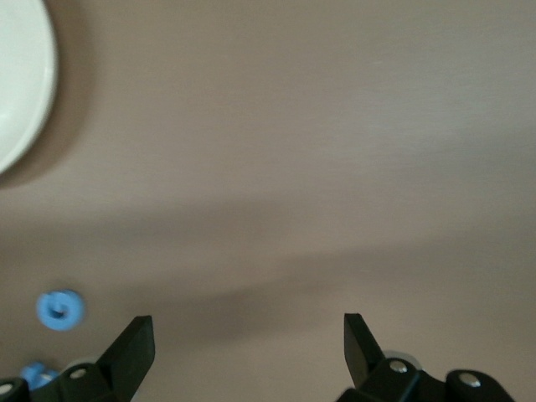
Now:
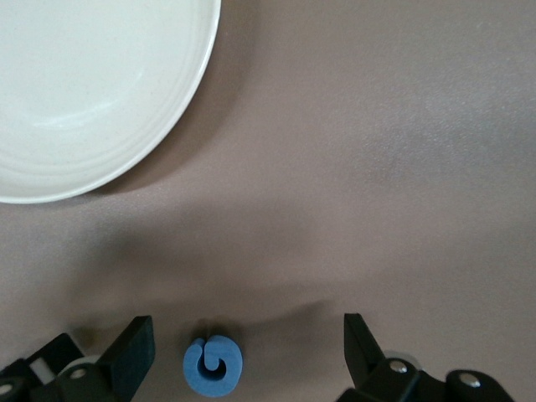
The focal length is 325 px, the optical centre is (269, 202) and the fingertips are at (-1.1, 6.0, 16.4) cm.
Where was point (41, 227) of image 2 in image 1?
out of view
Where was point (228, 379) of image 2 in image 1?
[69, 319]
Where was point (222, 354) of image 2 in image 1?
[67, 302]
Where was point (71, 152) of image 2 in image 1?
out of view
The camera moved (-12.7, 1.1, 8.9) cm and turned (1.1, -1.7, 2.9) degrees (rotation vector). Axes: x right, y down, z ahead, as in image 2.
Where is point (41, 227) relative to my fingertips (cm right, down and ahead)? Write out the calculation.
Same point in image 1: out of view, so can't triangulate
Estimated depth ≈ 18.6 cm
Right of the camera ≈ -13.2 cm
Down from the camera ≈ 1.4 cm
Offset = (right, down, depth) − fingertips = (-13.2, 1.4, 18.6) − (-1.1, 6.0, 16.4) = (-12.1, -4.6, 2.2) cm
Between the fingers? no
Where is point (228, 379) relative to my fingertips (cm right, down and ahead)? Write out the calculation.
Same point in image 1: (69, 319)
Lens distortion: small
Without the rotation = (69, 319) rotated by (-1.1, 1.7, -2.9) degrees = (87, 334)
Parallax in x = 87 − 228 = -141 px
Pixels from centre = 87 − 269 = -182 px
Depth = (focal length × move right − pixels from centre × move ahead) / parallax = (325 × (-12.7) − (-182) × 8.9) / (-141) = (-4127.5 − (-1619.8)) / (-141) = -2507.7 / (-141) = 17.8 cm
Right of the camera = (x − centre x) × depth / focal length = (228 − 269) × 17.8 / 325 = -2.2 cm
Down from the camera = (y − centre y) × depth / focal length = (379 − 202) × 17.8 / 325 = 9.7 cm
Offset = (right, down, depth) − fingertips = (-2.2, 9.7, 17.8) − (-1.1, 6.0, 16.4) = (-1.1, 3.7, 1.4) cm
Between the fingers? no
